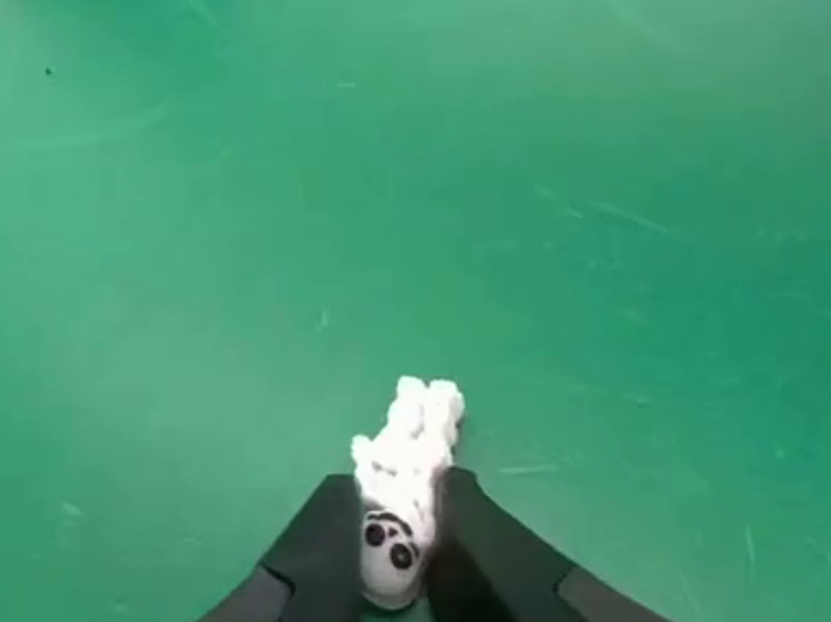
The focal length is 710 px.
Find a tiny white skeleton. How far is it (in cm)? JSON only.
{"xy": [403, 457], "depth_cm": 12.0}
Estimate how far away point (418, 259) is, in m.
0.142
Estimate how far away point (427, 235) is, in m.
0.144
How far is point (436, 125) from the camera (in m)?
0.156
